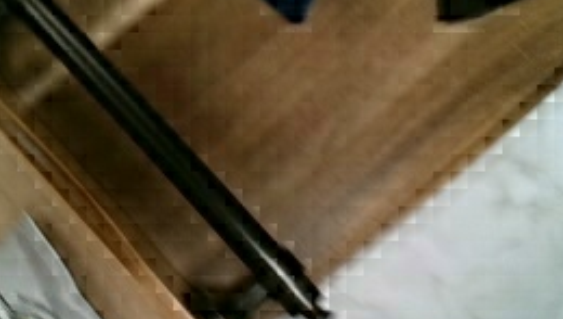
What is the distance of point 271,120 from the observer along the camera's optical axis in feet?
1.47

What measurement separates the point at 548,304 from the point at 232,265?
0.20 metres

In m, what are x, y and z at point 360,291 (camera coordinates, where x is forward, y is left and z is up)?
(0.437, -0.051, -0.086)

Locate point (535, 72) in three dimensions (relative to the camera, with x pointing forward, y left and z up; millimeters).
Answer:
(457, -168, 57)

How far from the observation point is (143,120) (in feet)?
1.22

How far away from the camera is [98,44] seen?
1.472 feet

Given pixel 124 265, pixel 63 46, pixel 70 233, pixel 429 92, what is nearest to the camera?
pixel 124 265

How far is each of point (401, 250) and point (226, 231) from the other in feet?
0.44

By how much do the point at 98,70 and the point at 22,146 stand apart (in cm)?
6.2

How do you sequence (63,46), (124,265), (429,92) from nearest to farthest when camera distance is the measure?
(124,265), (63,46), (429,92)

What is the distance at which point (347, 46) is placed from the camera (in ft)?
1.49

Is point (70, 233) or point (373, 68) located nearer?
point (70, 233)

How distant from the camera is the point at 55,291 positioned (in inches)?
15.41

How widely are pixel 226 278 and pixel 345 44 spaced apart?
0.17 metres

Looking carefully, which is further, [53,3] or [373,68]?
[373,68]

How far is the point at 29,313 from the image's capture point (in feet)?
1.26

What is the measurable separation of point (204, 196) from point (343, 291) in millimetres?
127

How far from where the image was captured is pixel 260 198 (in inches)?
17.32

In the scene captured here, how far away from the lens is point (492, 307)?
438 millimetres

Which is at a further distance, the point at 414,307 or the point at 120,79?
the point at 414,307

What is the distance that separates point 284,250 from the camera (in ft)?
1.21

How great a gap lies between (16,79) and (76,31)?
0.09 metres

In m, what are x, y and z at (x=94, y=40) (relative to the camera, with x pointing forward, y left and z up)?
(0.449, 0.127, 0.081)
